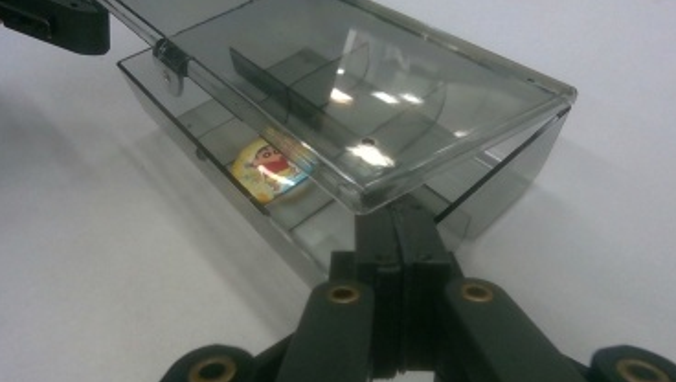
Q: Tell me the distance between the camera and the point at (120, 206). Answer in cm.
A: 20.7 centimetres
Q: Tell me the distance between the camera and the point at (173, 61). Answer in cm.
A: 18.0 centimetres
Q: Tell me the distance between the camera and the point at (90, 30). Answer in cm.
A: 18.6 centimetres
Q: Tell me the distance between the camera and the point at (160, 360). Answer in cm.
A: 15.5 centimetres
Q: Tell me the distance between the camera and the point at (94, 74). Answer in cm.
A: 29.1 centimetres
